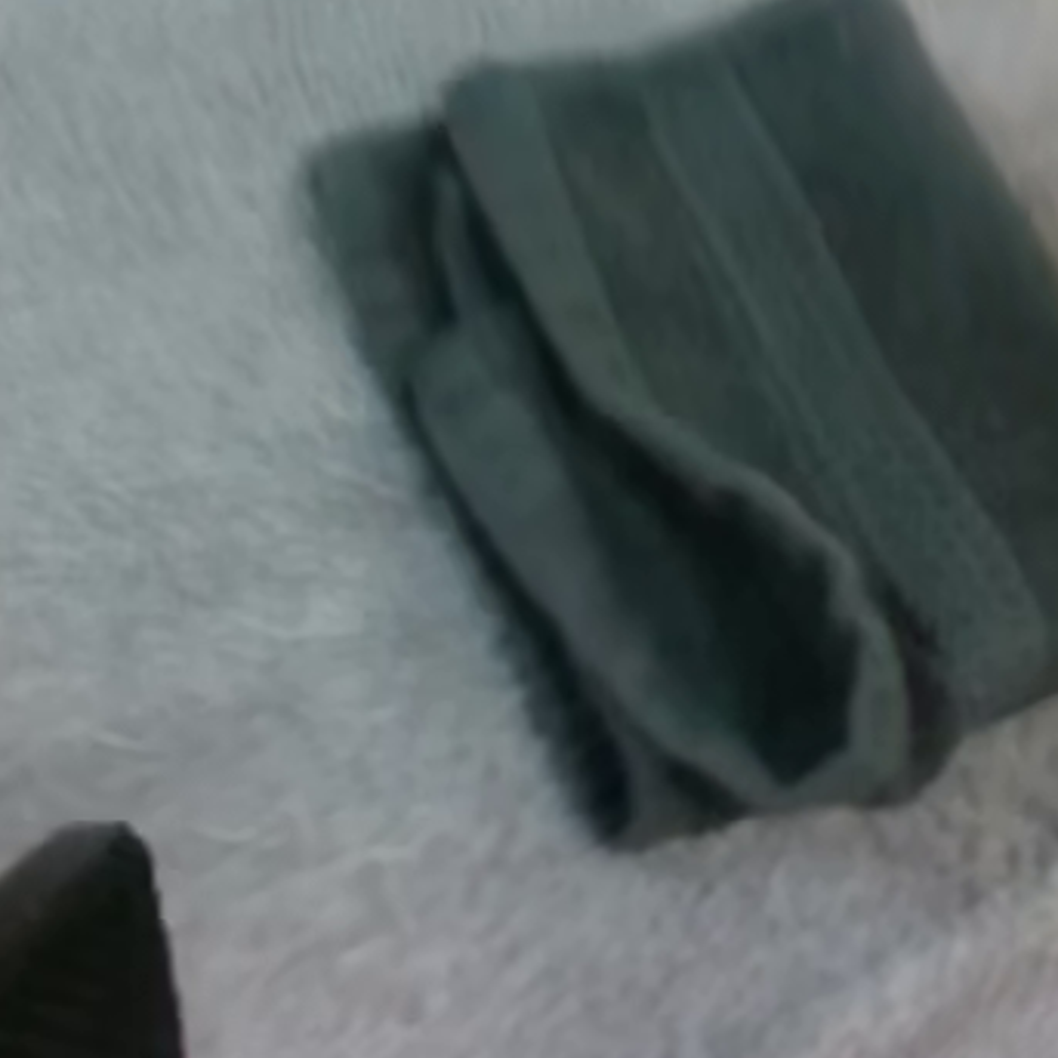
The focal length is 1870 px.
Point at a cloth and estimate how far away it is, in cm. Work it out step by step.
Pixel: (769, 399)
Edges: (602, 59), (937, 767)
Size in pixels = sqrt((937 - 602)^2 + (767 - 59)^2) = 783 px
True size: about 15.8 cm
Distance from the camera = focal length * true size / size in pixels = 1870 * 15.8 / 783 = 37.7 cm
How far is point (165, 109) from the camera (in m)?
0.338
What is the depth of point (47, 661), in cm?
29.0
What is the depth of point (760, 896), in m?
0.338
